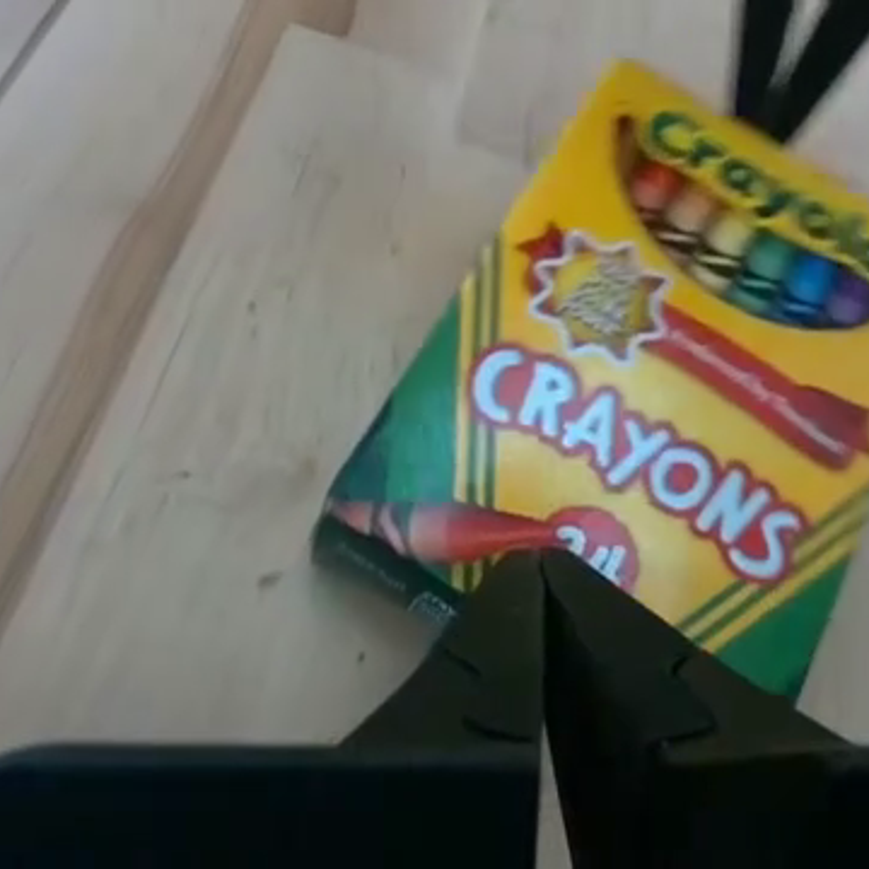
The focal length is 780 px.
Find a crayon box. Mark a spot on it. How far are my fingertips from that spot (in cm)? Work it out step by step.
Where the fingertips would meet: at (540, 579), depth ≈ 11.0 cm
Crayon box: at (640, 418), depth ≈ 10.0 cm
Ahead = object depth - fingertip depth = 10.0 - 11.0 = -1.0 cm
Right of the fingertips ≈ 1.2 cm
Down from the fingertips ≈ -2.2 cm
Total distance = √(ahead² + right² + down²) = √((-1.0)² + 1.2² + (-2.2)²) = 2.7 cm
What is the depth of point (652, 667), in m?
0.07
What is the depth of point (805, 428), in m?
0.10
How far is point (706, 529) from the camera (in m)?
0.10
